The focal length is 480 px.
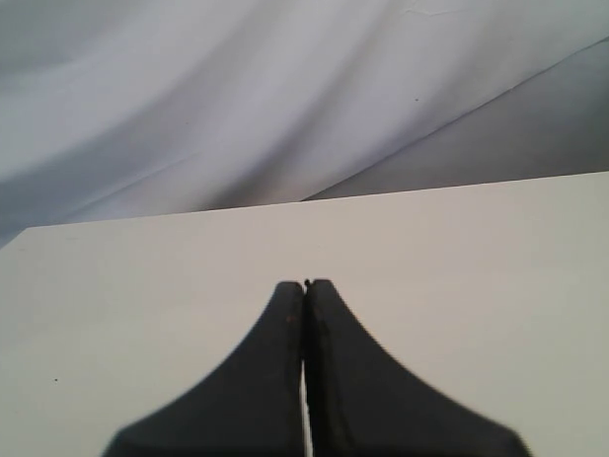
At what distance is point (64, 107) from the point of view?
0.93 meters

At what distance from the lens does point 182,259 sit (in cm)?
59.8

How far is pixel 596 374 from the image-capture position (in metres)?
0.36

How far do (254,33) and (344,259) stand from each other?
517mm

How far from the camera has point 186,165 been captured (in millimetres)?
971

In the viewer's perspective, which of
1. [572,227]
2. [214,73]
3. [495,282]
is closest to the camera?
[495,282]

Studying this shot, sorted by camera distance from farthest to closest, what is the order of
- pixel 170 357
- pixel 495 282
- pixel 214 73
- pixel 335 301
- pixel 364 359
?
pixel 214 73 > pixel 495 282 > pixel 170 357 > pixel 335 301 > pixel 364 359

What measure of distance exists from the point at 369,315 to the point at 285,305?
1.192ft

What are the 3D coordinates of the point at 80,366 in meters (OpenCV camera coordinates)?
(-0.200, 0.123, 0.442)

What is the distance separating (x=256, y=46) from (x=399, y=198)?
0.41 meters

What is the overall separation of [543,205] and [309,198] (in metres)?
0.49

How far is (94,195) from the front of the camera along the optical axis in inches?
39.90

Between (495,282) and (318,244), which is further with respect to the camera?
(318,244)

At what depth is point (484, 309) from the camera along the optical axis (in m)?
0.44

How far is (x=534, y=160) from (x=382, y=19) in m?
0.41

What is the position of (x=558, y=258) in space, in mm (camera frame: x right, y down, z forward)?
(256, 29, 499)

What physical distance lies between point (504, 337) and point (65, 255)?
1.778 feet

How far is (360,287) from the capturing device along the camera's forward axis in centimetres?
49.6

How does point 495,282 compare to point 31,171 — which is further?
point 31,171

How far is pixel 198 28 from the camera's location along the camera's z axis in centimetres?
86.2

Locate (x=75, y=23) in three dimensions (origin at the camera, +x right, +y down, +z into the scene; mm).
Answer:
(-416, -374, 873)

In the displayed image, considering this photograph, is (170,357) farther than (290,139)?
No

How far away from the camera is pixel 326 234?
1.996 ft
